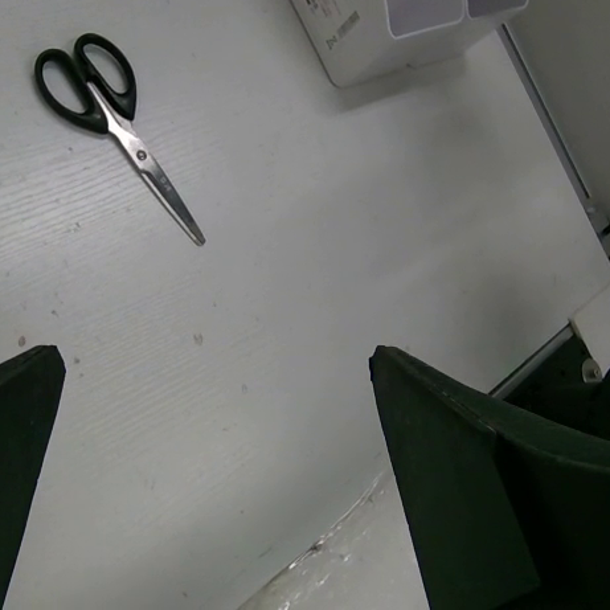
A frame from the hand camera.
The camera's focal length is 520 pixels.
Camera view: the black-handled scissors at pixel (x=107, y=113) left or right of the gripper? left
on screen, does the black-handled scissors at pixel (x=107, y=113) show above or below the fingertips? above
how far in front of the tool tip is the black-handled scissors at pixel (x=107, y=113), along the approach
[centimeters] 22.9 centimeters
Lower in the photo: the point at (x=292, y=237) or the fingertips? the fingertips
